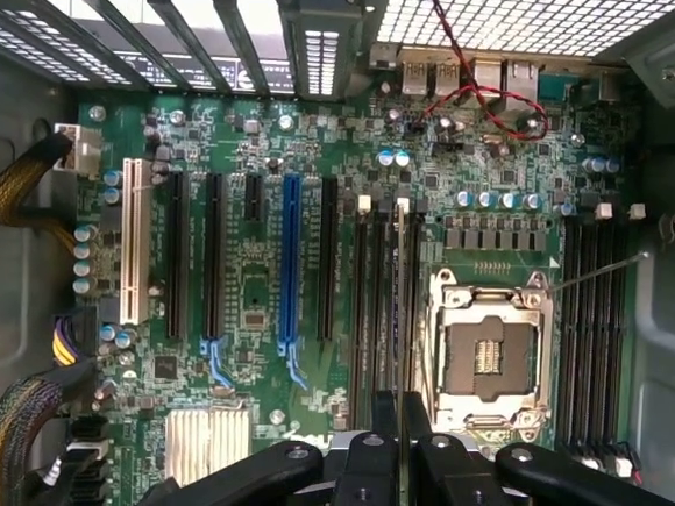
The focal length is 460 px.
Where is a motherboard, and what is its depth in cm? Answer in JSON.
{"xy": [289, 258], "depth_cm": 24.7}
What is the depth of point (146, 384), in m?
0.25
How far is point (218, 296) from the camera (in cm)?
24.6
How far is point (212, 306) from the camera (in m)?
0.24
